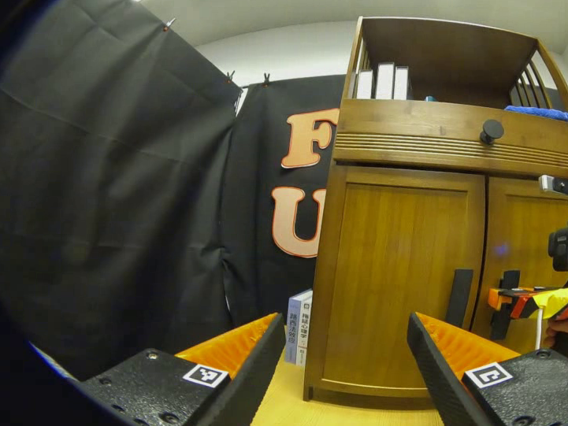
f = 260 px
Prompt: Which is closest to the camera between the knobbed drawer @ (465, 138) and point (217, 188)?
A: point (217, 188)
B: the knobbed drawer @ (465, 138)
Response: B

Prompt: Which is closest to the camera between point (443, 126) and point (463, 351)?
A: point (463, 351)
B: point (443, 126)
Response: A

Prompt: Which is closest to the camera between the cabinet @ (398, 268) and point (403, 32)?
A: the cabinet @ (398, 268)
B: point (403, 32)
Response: A

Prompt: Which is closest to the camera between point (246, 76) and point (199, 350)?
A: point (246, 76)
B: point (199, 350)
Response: B

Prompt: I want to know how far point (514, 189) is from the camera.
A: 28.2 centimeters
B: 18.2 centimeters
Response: A

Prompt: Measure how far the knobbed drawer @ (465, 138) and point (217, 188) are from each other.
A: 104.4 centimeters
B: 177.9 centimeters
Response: A

